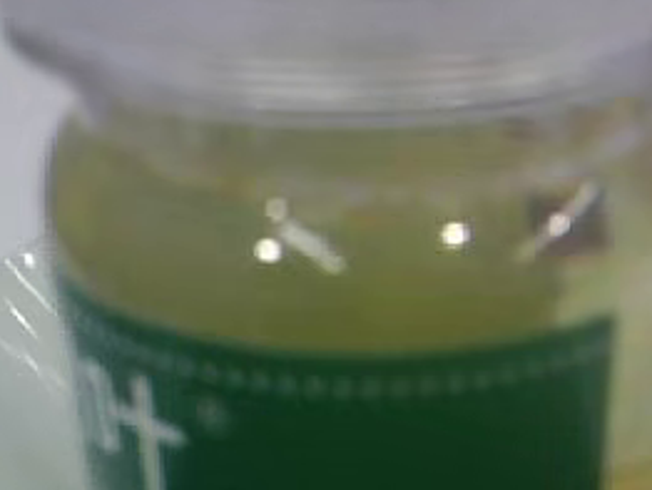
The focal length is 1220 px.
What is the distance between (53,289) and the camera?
325 millimetres

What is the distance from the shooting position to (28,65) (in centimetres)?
62.0

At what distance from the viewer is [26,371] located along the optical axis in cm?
31.6

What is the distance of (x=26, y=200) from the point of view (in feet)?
1.608
